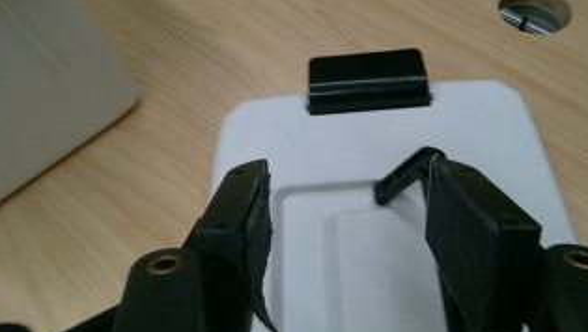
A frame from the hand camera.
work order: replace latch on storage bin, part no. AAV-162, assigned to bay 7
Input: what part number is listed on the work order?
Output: the part number is AAV-162.
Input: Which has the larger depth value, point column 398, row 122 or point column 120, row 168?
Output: Point column 120, row 168
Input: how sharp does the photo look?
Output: a bit soft and grainy
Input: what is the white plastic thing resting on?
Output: a light wood-look tabletop
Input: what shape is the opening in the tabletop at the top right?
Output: it looks round.
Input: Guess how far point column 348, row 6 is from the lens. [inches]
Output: 12.0 in
